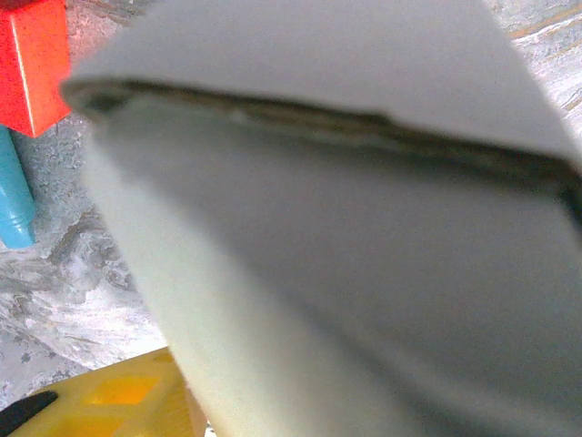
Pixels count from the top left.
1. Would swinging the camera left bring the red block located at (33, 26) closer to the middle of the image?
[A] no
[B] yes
B
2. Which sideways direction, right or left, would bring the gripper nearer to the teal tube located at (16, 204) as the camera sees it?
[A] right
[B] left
B
